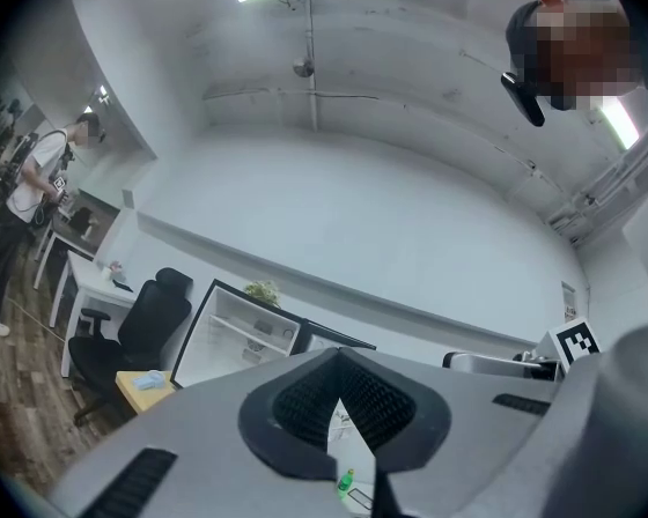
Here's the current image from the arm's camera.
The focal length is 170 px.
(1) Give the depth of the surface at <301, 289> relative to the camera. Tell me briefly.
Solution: The camera sees the surface at <301, 289> at a depth of 1098 millimeters.
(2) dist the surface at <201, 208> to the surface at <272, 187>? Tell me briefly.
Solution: Straight-line distance, the surface at <201, 208> to the surface at <272, 187>: 631 millimeters.
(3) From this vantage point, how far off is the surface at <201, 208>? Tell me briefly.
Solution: In this image, the depth of the surface at <201, 208> is roughly 1310 millimeters.
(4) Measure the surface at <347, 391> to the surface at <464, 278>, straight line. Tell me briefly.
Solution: distance from the surface at <347, 391> to the surface at <464, 278> is roughly 1301 millimeters
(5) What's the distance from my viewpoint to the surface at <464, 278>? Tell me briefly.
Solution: Relative to the camera, the surface at <464, 278> sits at a depth of 980 millimeters.
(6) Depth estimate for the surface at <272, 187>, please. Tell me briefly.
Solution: The z-distance from the camera to the surface at <272, 187> is 1349 millimeters.
